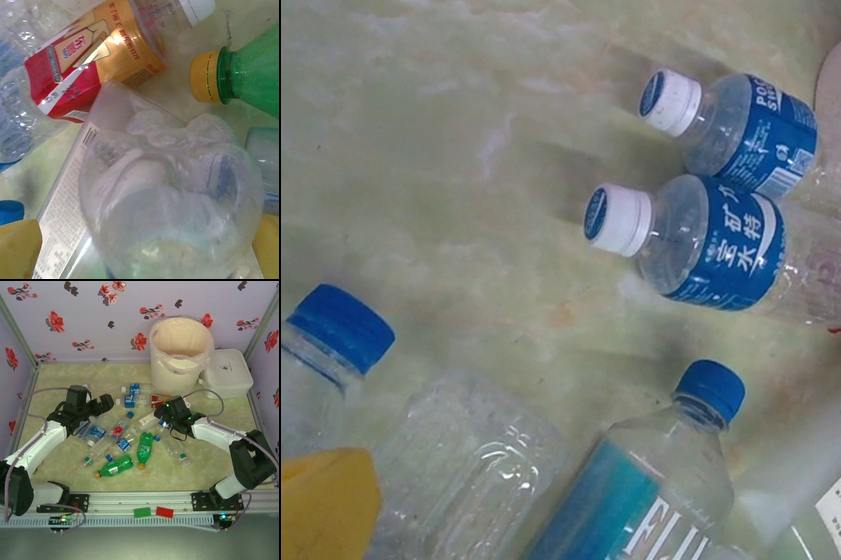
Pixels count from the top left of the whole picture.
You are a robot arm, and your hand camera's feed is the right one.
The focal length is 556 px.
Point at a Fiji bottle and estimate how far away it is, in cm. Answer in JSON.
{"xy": [631, 541], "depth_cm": 20.5}
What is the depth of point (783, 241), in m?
0.27
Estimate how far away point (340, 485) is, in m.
0.08
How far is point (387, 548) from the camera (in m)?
0.16
